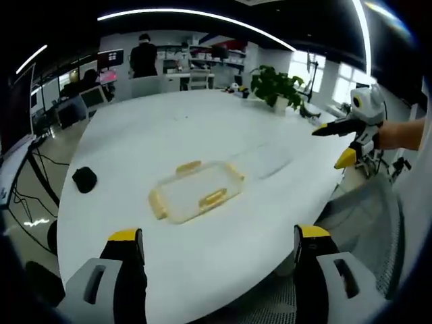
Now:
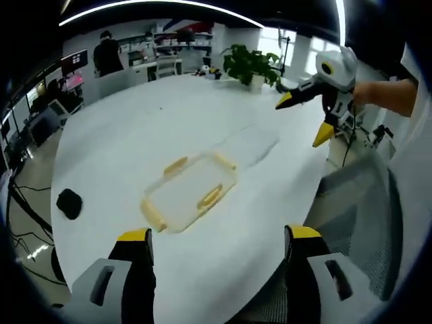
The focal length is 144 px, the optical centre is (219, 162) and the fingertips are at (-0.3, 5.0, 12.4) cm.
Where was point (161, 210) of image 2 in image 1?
[167, 201]
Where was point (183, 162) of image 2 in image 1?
[196, 165]
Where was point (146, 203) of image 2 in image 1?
[155, 193]
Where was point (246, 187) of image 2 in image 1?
[250, 197]
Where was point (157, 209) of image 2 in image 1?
[164, 200]
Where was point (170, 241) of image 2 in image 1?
[169, 230]
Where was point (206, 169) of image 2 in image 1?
[215, 175]
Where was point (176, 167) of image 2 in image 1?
[188, 169]
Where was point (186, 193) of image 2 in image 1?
[193, 192]
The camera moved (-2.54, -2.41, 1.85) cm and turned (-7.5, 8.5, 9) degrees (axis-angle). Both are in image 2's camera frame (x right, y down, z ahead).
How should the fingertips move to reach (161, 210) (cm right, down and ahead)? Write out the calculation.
Same point in image 1: (167, 201)
Lens distortion: too large to triangulate
Depth by eye: about 23.0 cm
Right of the camera: about -10.2 cm
Down from the camera: about 8.4 cm
From the fingertips = (right, down, depth) - fingertips = (-10.2, 8.4, 23.0) - (-0.3, 5.0, 12.4) = (-9.9, 3.4, 10.6) cm
Between the fingers? no
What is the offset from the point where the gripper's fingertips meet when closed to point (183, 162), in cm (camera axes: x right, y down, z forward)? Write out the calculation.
Same point in image 1: (196, 165)
Lens distortion: small
With the camera's turn undone = (196, 165) rotated by (7.5, -8.5, -9) degrees = (173, 151)
Disparity in y = 151 - 162 = -11 px
Pixels from centre = 151 - 162 = -11 px
Depth = (focal length * move down - pixels from centre * move ahead) / disparity = (144 * (-2.41) - (-11) * 1.85) / (-11) = (-347.04 - (-20.35)) / (-11) = -326.69 / (-11) = 29.7 cm
Right of the camera = (x - centre x) * depth / focal length = (183 - 219) * 29.7 / 144 = -7.4 cm
Down from the camera = (y - centre y) * depth / focal length = (162 - 162) * 29.7 / 144 = 0.0 cm
From the fingertips = (right, down, depth) - fingertips = (-7.4, 0.0, 29.7) - (-0.3, 5.0, 12.4) = (-7.1, -5.0, 17.3) cm
Between the fingers? no
